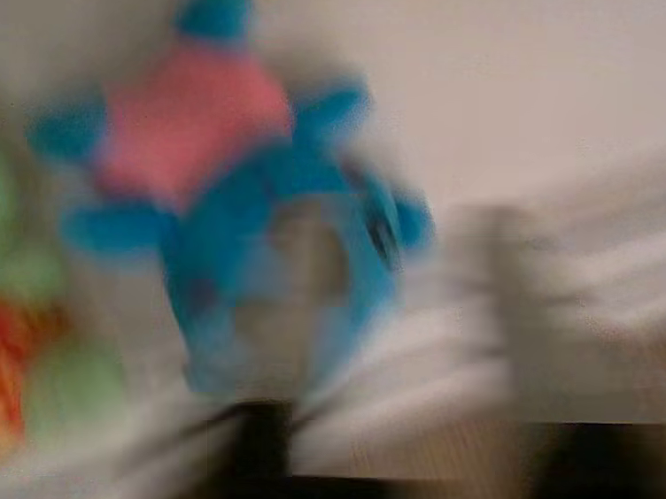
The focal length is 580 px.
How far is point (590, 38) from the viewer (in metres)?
0.40

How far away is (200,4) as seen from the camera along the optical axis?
0.885ft

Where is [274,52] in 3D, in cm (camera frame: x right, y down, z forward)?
(-3.5, -11.8, 34.0)

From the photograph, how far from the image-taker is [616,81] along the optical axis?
1.315 feet

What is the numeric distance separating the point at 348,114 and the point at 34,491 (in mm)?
265

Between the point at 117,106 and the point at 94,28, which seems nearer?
the point at 117,106

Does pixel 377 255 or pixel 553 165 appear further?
pixel 553 165

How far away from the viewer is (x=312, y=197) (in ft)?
0.82

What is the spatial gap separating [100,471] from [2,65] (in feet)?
0.75

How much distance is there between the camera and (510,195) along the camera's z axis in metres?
0.38

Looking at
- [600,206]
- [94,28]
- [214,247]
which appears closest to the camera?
[214,247]

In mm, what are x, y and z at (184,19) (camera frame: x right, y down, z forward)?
(-71, -110, 272)

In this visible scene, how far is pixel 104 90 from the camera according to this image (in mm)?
311

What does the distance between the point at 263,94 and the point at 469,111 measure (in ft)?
0.52

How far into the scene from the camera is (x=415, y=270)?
36.3 cm

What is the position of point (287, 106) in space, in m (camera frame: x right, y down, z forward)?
(-0.022, -0.070, 0.281)

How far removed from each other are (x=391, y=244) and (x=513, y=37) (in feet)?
0.65

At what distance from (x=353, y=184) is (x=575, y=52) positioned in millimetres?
230

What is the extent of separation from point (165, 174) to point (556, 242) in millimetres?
268

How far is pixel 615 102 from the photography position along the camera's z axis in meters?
0.40

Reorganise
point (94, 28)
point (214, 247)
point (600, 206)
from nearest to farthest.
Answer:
point (214, 247) < point (94, 28) < point (600, 206)

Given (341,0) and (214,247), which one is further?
(341,0)

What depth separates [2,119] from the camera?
30.1cm
